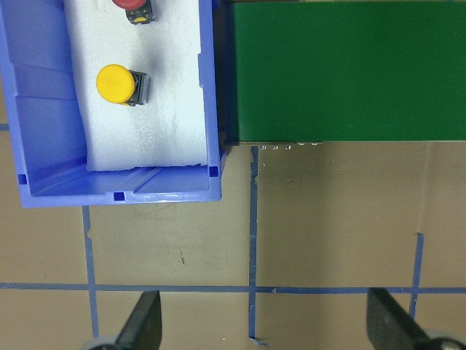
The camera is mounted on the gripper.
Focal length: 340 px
1. Please estimate the fingertips' distance from the blue bin at x=44, y=118. Answer in centimetres. Roughly is fine.
32 centimetres
2. what sideways move puts the gripper in line with the yellow cap at x=115, y=80 in centimetres? Roughly is fine.
left 13 centimetres
3. wrist view, how much up or down to line the jaws with the yellow cap at x=115, y=80 in centimetres? Roughly is fine.
up 13 centimetres
